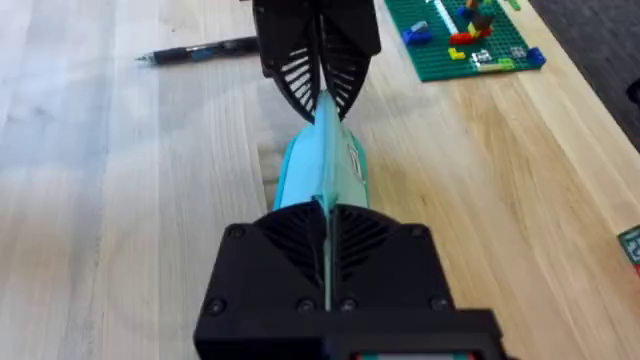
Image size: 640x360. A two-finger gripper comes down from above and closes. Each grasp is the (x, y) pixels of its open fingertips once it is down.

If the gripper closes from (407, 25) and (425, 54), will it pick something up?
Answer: Yes

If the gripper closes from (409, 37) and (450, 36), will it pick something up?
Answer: No

